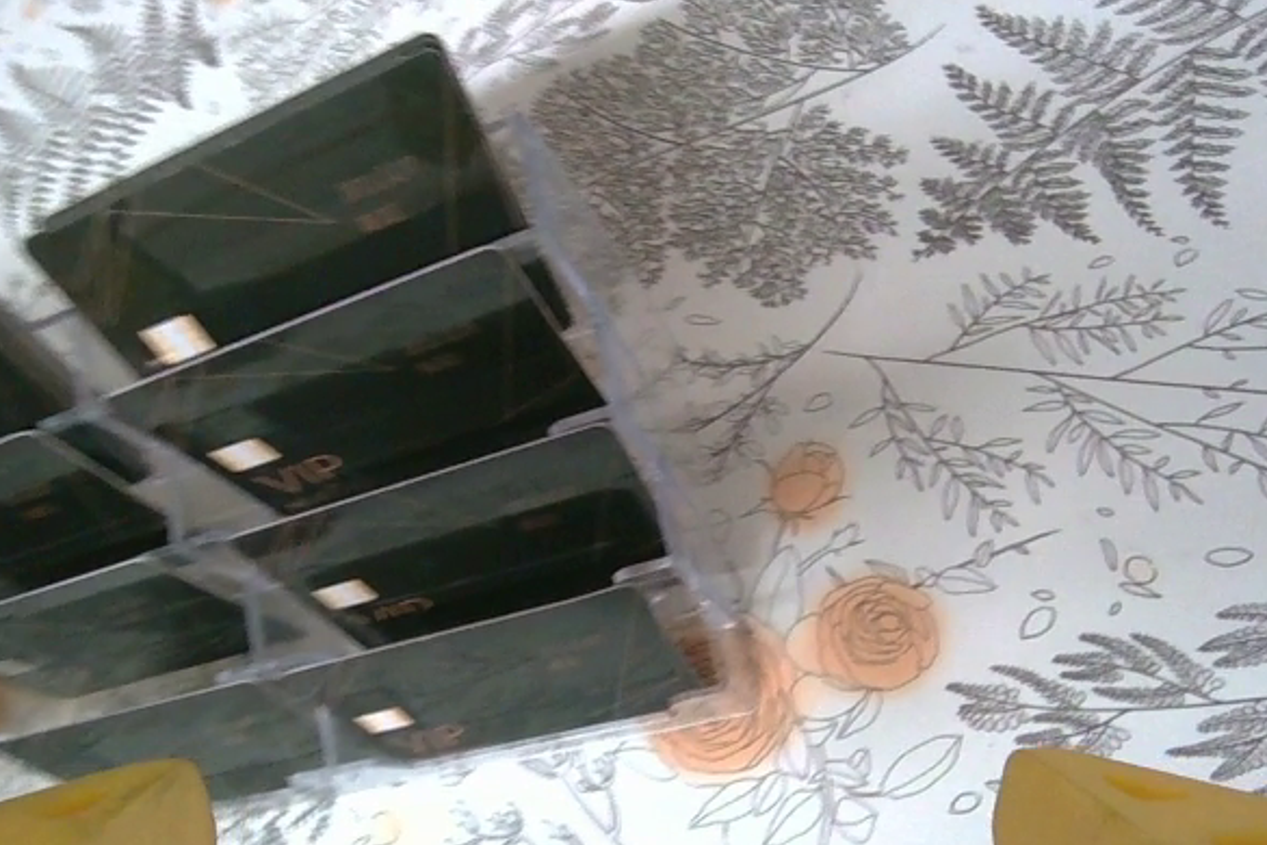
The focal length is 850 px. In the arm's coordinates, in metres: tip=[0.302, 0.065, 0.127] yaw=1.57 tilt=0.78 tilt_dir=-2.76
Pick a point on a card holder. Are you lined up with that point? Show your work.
Card holder: at (362, 180)
Where the gripper would land if lowered vertically: (771, 745)
Offset right in the image ≈ -0.045 m
Offset up in the image ≈ 0.096 m
Image right, in the arm's axes = (cos(yaw), sin(yaw)) = (cos(1.57), sin(1.57)) = (0.001, 1.000)
Image up, in the arm's axes = (-sin(yaw), cos(yaw)) = (-1.000, 0.001)
Move = offset right · image right + offset up · image up = -0.045 · (0.001, 1.000) + 0.096 · (-1.000, 0.001) = (-0.096, -0.045) m
Target = tip + move = (0.302, 0.065) + (-0.096, -0.045) = (0.206, 0.020) m
Length of the move = √((-0.096)² + (-0.045)²) = 0.106 m
Lined up (within 0.02 m)? 0.106 ≥ 0.02, so no
